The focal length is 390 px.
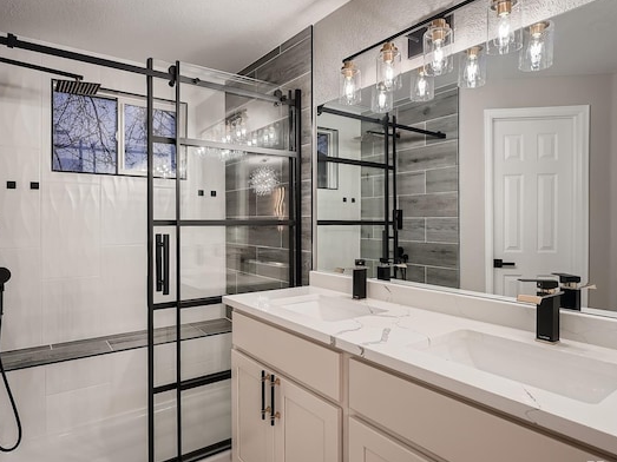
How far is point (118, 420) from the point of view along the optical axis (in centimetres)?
245

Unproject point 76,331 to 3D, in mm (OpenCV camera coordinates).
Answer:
(-1535, 665, 2476)

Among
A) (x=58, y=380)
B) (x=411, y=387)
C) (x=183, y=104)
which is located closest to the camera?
(x=411, y=387)

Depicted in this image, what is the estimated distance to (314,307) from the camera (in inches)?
74.6

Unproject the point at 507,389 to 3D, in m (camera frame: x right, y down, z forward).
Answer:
(0.42, 0.34, 0.86)

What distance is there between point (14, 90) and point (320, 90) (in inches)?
73.1

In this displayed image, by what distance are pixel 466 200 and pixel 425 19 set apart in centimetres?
82

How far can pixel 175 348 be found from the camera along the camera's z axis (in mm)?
1967

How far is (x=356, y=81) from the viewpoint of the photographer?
2.01 m

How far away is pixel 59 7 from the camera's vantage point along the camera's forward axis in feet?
6.53

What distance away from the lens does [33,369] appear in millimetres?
2226

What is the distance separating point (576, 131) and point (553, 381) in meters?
0.77

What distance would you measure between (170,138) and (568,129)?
1.66 meters

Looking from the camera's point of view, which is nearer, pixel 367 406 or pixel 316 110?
pixel 367 406

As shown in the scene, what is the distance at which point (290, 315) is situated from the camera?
1503mm

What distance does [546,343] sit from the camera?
1178 millimetres

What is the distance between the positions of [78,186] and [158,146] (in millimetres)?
973

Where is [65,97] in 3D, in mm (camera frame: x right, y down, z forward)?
(-1583, -872, 2416)

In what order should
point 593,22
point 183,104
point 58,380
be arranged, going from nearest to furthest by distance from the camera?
point 593,22 < point 183,104 < point 58,380

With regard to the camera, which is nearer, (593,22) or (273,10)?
(593,22)

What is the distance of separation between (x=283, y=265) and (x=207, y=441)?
1.04 m

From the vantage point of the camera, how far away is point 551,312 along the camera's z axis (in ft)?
3.87

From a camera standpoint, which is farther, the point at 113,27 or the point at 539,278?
the point at 113,27
